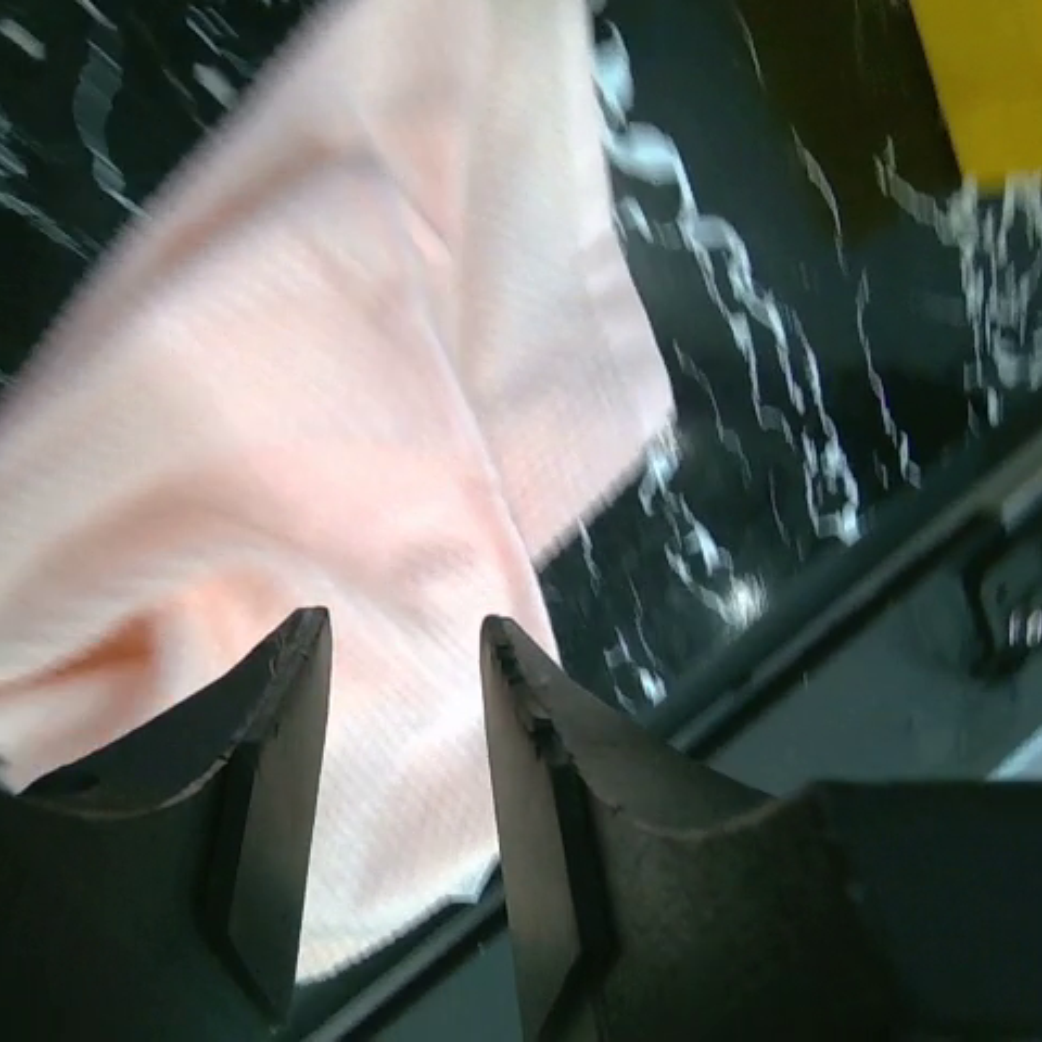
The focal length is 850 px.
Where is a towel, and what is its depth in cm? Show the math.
Location: (352, 378)
Edges: (62, 317), (559, 544)
Apparent span = sqrt((559 - 62)^2 + (544 - 317)^2) = 546 px
Actual span: about 17.1 cm
Distance from the camera = focal length * actual span / apparent span = 850 * 17.1 / 546 = 26.6 cm
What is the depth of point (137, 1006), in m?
0.063
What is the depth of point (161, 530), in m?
0.233
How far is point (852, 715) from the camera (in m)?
0.360
